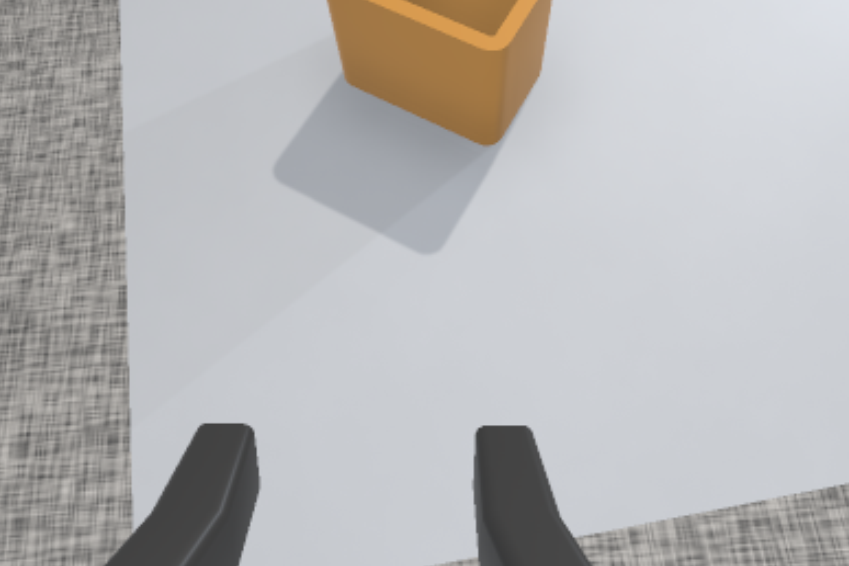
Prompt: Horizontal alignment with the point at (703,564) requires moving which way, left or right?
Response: right

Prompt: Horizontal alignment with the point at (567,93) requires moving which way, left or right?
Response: right

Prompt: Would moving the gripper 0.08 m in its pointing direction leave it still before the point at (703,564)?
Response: yes

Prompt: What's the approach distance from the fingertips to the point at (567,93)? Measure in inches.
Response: ~12.3 in

